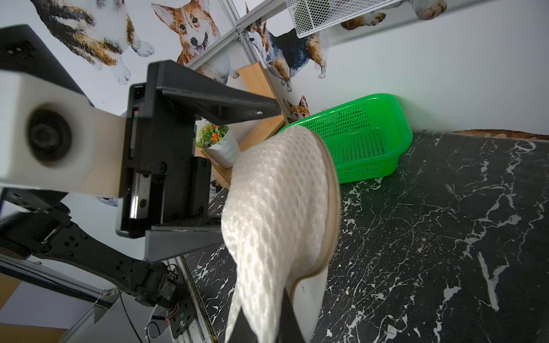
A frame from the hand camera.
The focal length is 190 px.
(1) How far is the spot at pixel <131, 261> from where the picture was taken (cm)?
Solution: 46.4 cm or so.
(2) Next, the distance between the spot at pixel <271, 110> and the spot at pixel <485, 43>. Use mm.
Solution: I'd say 510 mm.
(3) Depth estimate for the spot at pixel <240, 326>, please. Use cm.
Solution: 6.1 cm.
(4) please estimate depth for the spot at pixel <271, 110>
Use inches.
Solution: It's about 5.7 in away.
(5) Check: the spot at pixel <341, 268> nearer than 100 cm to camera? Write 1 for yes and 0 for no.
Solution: 1
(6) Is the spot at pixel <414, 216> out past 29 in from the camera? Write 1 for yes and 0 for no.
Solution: 0
